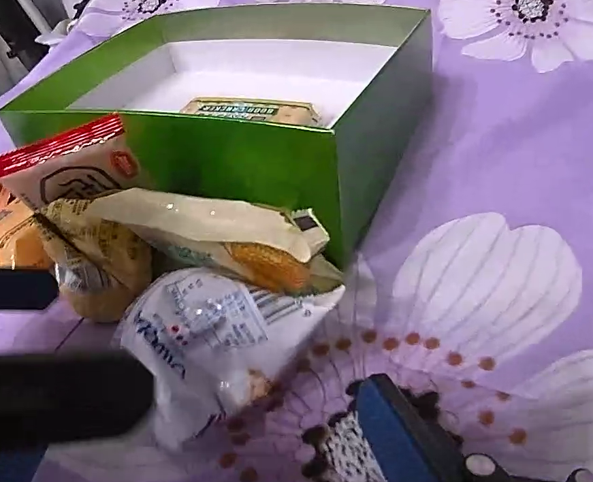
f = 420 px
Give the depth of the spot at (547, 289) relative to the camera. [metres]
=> 0.165
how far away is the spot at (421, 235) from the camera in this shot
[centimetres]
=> 19.7
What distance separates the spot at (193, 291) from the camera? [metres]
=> 0.125
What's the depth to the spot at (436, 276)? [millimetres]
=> 178
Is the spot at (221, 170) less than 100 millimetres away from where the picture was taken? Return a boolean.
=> False
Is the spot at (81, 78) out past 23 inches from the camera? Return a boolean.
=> False
